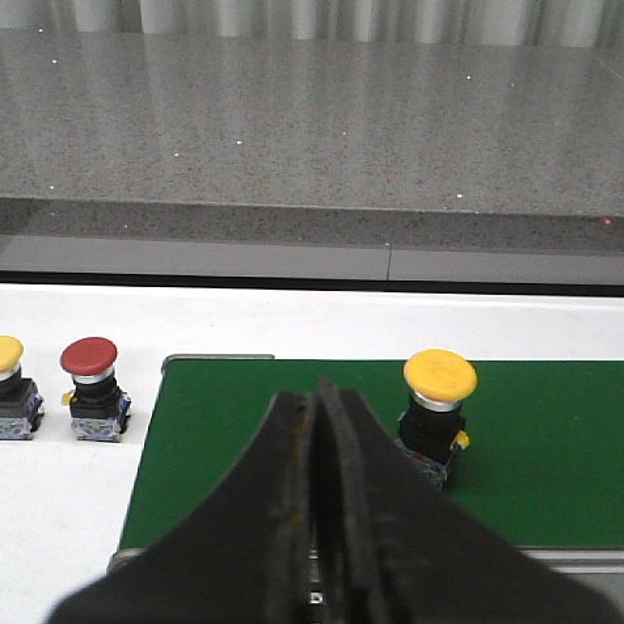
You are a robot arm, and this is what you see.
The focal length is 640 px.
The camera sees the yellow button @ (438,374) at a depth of 14 inches.
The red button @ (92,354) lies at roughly 18 inches from the camera.
